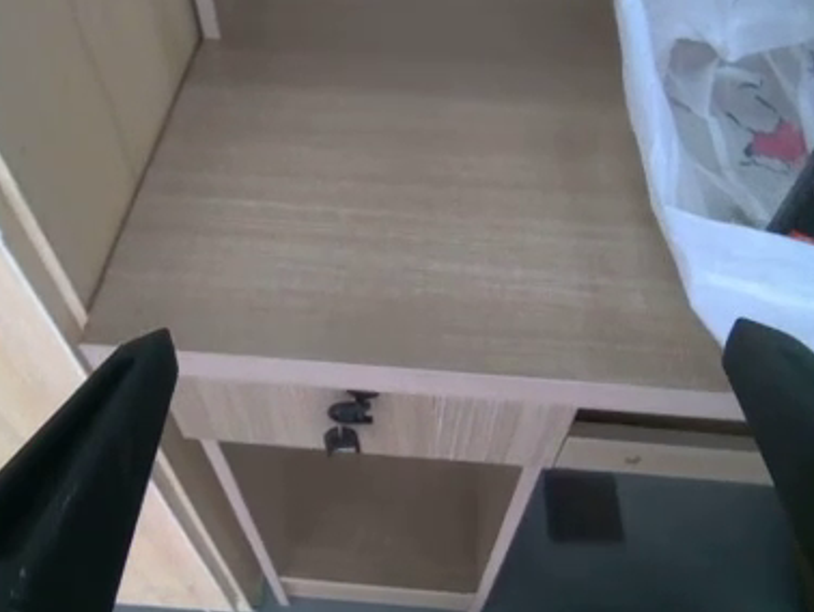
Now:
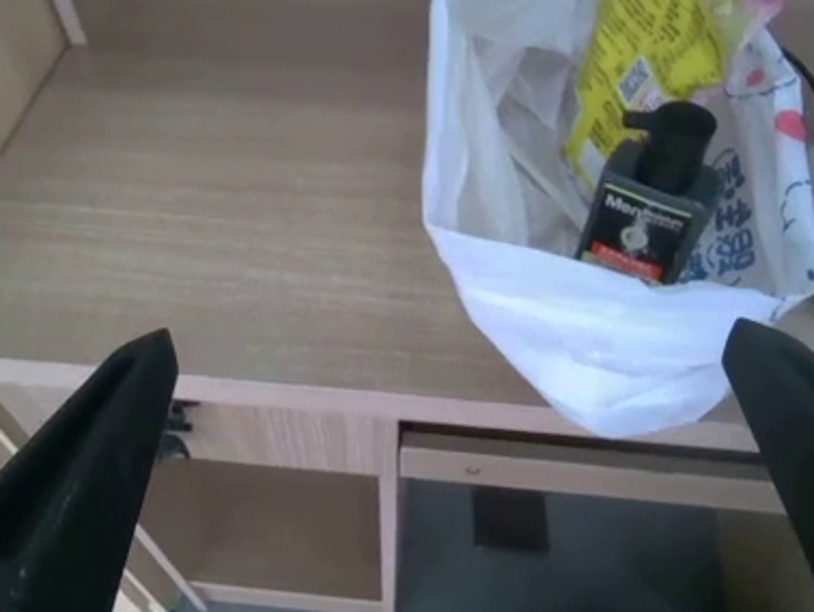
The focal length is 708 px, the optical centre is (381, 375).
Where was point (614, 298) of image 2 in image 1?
out of view
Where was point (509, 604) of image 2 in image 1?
[589, 596]
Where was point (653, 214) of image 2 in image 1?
out of view
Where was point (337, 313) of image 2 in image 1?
[524, 305]
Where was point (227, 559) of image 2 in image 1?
[315, 554]
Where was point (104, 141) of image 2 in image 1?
[257, 135]
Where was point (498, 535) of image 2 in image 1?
[579, 527]
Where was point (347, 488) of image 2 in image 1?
[431, 482]
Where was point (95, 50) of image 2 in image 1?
[230, 45]
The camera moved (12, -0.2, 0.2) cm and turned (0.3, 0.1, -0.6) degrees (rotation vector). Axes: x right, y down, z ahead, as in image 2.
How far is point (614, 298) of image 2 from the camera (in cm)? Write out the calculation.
In image 1: out of view, so can't triangulate
Estimated depth: about 35.2 cm
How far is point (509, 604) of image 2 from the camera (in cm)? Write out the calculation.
In image 1: (589, 596)
Lens distortion: small
With the camera's turn undone = (589, 596) rotated by (-0.3, -0.1, 0.6) degrees = (586, 602)
Shift in x = 586 - 509 = 77 px
Pixels from centre = 586 - 381 = 205 px
Depth = (focal length * move right - pixels from centre * move ahead) / shift = (708 * 12 - 205 * 0.2) / 77 = (8496 - 41) / 77 = 8455 / 77 = 109.8 cm
